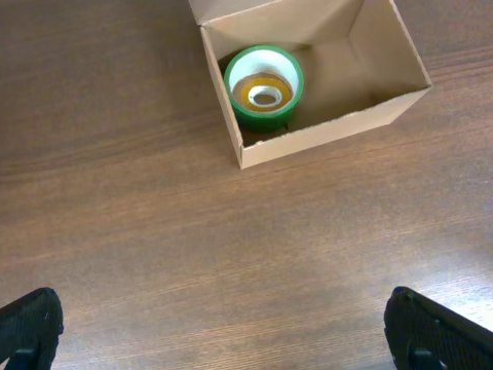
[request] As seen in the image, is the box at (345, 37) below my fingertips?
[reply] No.
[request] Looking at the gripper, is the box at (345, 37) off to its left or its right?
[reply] Right.
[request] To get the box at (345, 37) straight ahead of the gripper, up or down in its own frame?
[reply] Up.
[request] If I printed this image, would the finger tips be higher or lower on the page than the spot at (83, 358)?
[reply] Higher.
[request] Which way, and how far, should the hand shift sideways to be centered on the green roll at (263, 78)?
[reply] Right by 4.4 centimeters.
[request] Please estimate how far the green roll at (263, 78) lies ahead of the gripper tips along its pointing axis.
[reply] 35.7 centimeters.
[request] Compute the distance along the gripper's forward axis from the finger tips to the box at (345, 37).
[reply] 40.9 centimeters.
